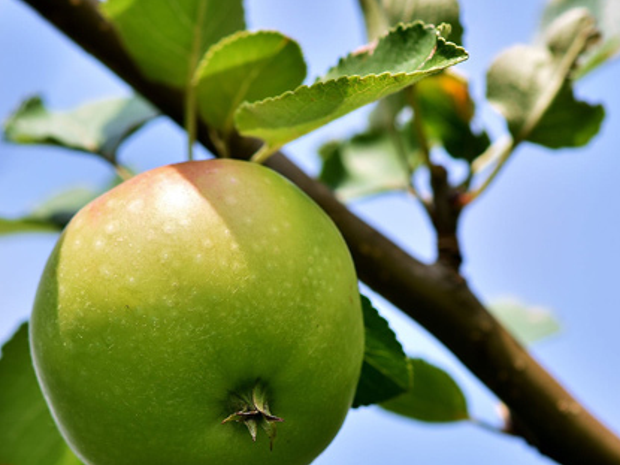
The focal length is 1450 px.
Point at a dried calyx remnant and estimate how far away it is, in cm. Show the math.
Location: (254, 413)
Endpoints: (239, 393), (272, 449)
Size in pixels = √((272 − 239)² + (449 − 393)²) = 65 px
Physical size ≈ 1.2 cm
Depth = focal length × physical size / size in pixels = 1450 × 1.2 / 65 = 26.8 cm
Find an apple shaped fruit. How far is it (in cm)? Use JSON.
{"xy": [200, 334], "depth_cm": 27.2}
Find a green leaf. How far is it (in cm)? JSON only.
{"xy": [33, 464], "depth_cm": 36.3}
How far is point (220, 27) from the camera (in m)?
0.333
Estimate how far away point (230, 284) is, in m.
0.273
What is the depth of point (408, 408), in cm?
40.7
